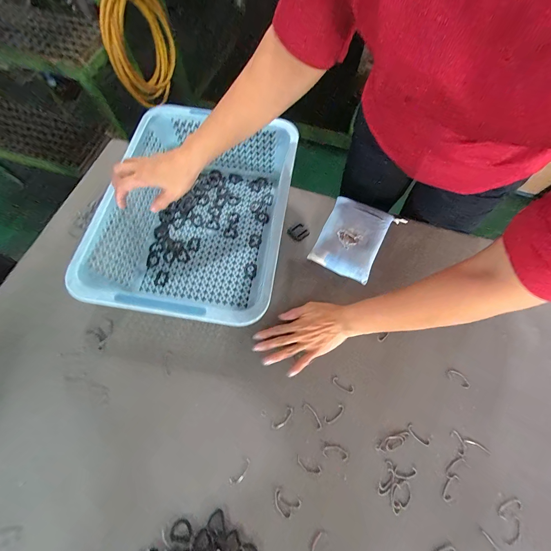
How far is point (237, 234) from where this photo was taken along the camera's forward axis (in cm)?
52.9

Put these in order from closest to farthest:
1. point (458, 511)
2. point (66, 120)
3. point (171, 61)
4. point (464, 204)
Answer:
point (458, 511)
point (464, 204)
point (66, 120)
point (171, 61)

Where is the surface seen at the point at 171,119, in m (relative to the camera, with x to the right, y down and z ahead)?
(-0.205, -0.307, 0.510)

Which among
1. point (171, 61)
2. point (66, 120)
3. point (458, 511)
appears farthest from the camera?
point (171, 61)

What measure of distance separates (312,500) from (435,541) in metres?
0.172

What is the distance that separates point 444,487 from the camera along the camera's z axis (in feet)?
1.226

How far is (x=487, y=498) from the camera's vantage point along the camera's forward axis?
1.202ft

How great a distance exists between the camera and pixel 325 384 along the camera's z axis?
42.3 cm

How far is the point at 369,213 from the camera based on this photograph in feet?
1.688

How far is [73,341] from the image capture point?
0.448 m

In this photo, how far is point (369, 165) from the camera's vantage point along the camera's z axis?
0.613 metres

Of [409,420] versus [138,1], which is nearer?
[409,420]

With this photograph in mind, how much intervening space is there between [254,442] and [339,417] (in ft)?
0.448

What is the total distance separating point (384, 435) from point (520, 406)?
8.70 inches

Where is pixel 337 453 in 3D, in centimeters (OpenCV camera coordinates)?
(9.3, 26.7, 38.9)

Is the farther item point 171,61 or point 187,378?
point 171,61

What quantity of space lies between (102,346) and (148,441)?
0.572ft

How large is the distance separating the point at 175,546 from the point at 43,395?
11.82 inches

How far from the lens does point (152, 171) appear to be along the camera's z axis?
1.191 ft

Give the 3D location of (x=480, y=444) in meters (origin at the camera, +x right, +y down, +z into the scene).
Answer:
(0.312, 0.256, 0.392)

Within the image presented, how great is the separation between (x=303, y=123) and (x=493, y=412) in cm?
65.1

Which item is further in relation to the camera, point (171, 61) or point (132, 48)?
point (171, 61)

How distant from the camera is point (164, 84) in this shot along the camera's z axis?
132.3 cm
